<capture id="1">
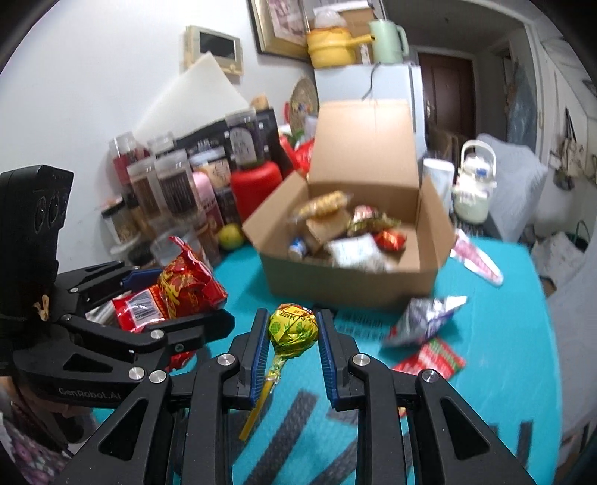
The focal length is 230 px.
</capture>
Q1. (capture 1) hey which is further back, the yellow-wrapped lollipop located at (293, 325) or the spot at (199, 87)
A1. The spot at (199, 87).

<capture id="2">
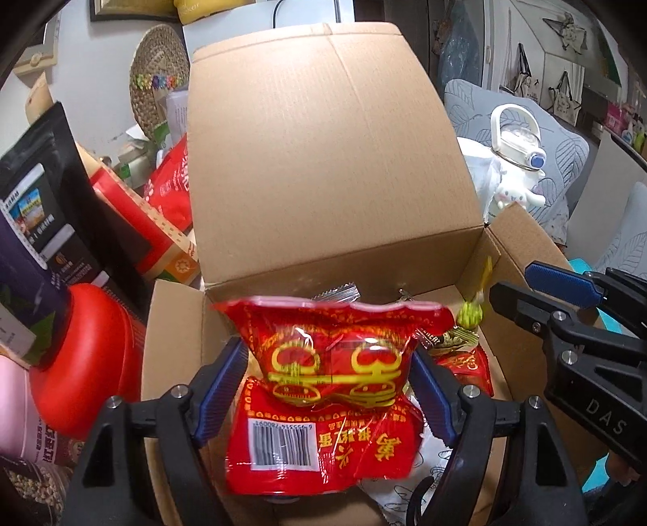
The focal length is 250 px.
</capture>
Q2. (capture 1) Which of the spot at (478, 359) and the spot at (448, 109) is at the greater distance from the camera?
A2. The spot at (448, 109).

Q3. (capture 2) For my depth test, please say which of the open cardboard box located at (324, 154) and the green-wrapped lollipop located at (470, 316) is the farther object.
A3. The green-wrapped lollipop.

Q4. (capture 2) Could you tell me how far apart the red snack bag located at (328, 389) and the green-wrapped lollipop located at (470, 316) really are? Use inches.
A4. ~7.2in.

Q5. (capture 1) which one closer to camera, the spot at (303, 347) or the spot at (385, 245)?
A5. The spot at (303, 347).

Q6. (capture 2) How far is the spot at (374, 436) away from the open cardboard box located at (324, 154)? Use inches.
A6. ~6.8in.

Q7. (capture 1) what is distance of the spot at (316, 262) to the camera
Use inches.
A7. ~10.6in.

